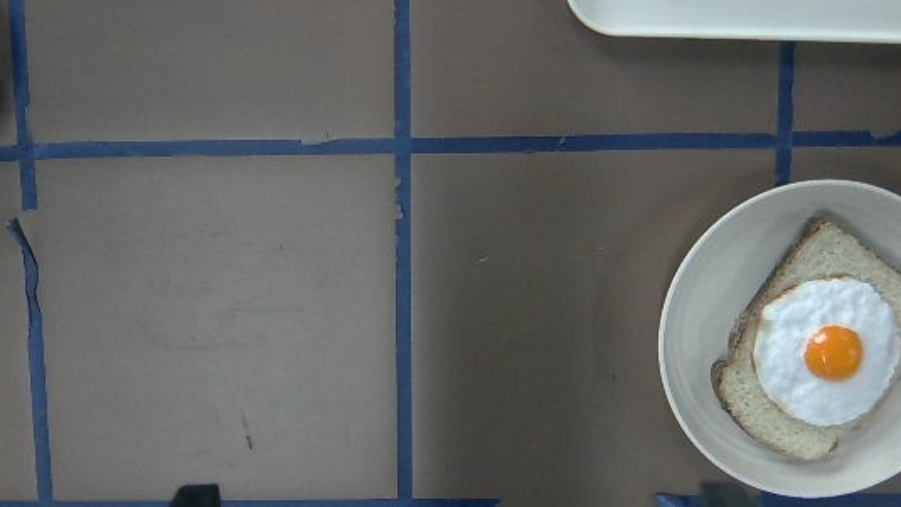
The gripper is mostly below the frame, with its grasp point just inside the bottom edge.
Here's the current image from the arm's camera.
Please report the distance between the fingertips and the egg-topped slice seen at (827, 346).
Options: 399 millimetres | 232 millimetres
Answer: 399 millimetres
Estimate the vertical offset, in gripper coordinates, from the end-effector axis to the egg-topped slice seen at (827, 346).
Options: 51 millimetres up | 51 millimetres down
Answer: 51 millimetres down
